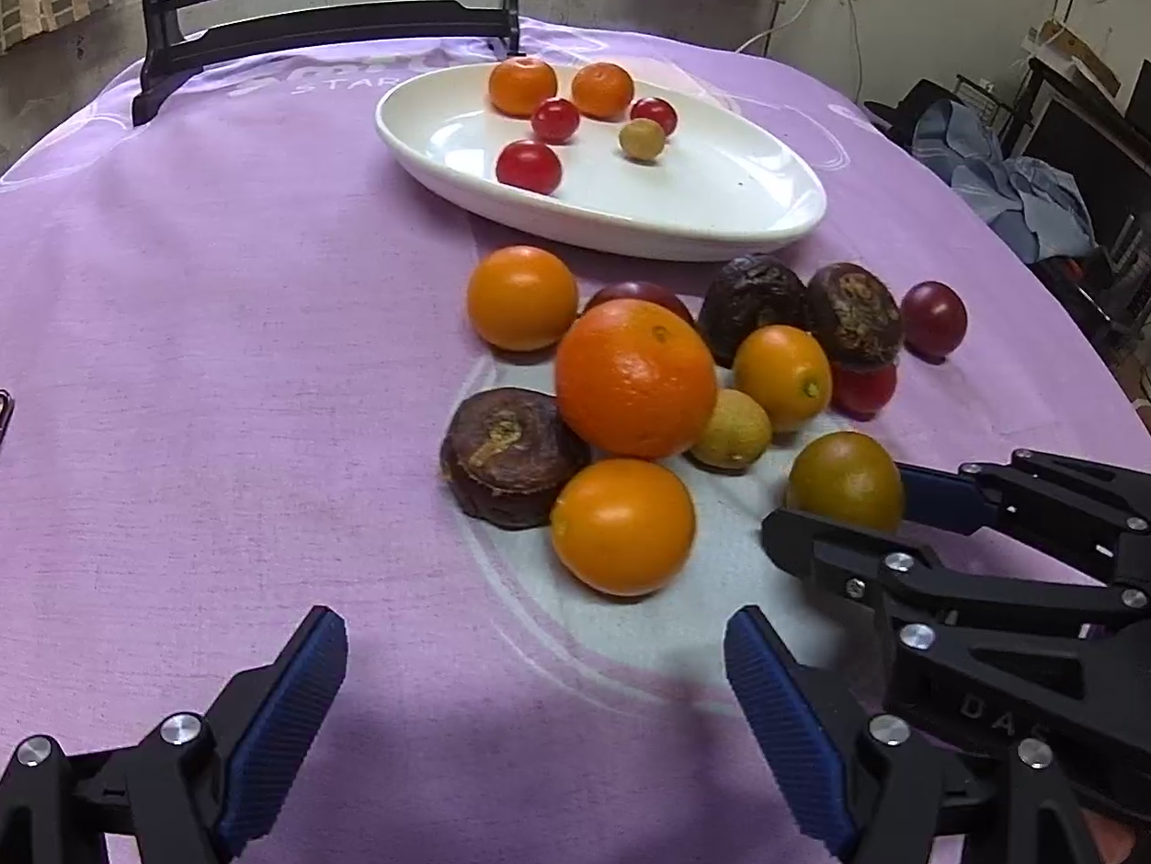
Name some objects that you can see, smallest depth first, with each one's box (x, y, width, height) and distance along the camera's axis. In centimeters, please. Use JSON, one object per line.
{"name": "dark brown dried fruit", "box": [440, 387, 151, 143], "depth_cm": 15.0}
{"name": "dark brown dried fruit", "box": [807, 262, 97, 109], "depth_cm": 16.9}
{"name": "red cherry tomato", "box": [585, 281, 110, 46], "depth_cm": 17.6}
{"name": "dark brown dried fruit", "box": [698, 257, 110, 111], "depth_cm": 18.7}
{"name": "red cherry tomato", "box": [832, 364, 65, 56], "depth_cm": 19.3}
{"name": "red cherry tomato", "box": [901, 282, 67, 80], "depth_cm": 22.1}
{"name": "red cherry tomato", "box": [496, 141, 67, 54], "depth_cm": 23.3}
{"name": "red cherry tomato", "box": [530, 98, 51, 46], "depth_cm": 28.8}
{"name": "white oval plate", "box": [375, 63, 452, 198], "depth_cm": 30.1}
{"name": "red cherry tomato", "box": [629, 98, 49, 39], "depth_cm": 31.3}

